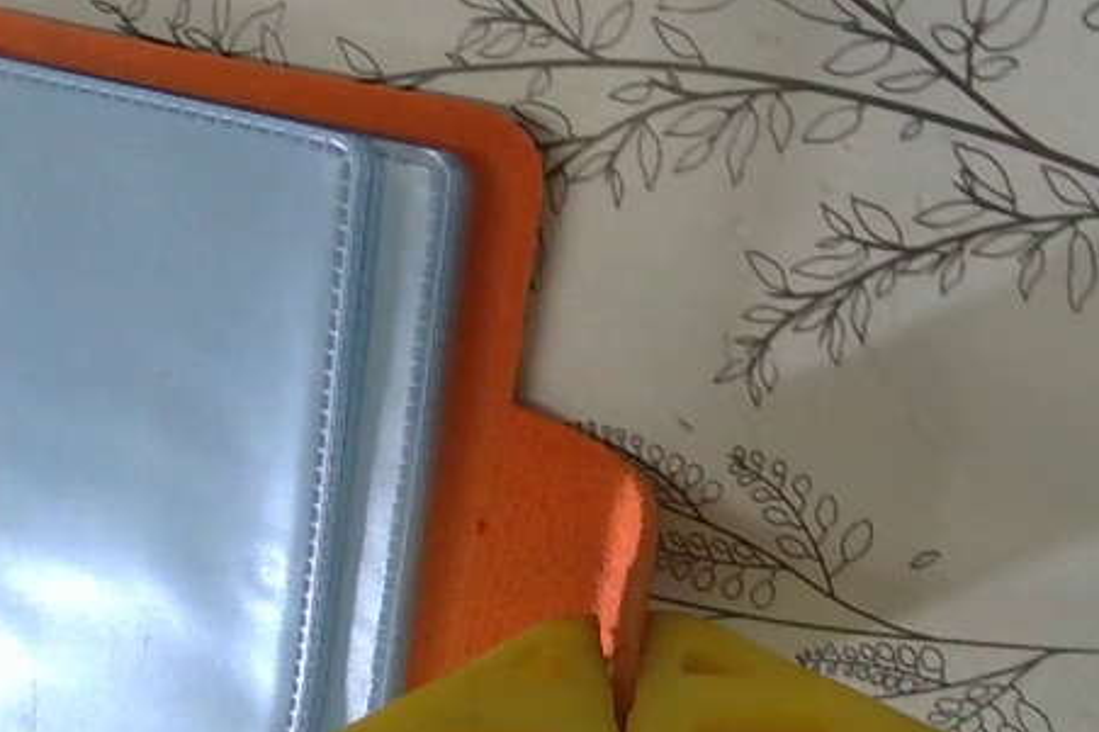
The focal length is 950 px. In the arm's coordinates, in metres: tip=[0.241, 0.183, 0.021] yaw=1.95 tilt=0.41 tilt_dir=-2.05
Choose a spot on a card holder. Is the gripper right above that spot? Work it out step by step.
Card holder: pixel (485, 458)
Spot straight below the gripper: (645, 621)
Gap right in the picture ≈ -0.016 m
Gap up in the picture ≈ 0.018 m
Picture right, in the arm's axes = (cos(yaw), sin(yaw)) = (cos(1.95), sin(1.95)) = (-0.370, 0.929)
Picture up, in the arm's axes = (-sin(yaw), cos(yaw)) = (-0.929, -0.370)
Move = gap right × picture right + gap up × picture up = -0.016 × (-0.370, 0.929) + 0.018 × (-0.929, -0.370) = (-0.011, -0.022) m
Goal = tip + move = (0.241, 0.183) + (-0.011, -0.022) = (0.230, 0.161) m
Distance to move = √((-0.011)² + (-0.022)²) = 0.025 m
Lined up (within 0.02 m)? 0.025 ≥ 0.02, so no
